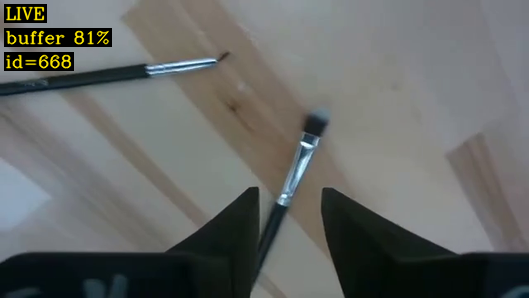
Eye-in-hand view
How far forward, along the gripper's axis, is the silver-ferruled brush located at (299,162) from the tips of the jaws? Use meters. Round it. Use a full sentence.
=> Along the tool axis, the silver-ferruled brush located at (299,162) sits beyond the tool tip by 0.03 meters.
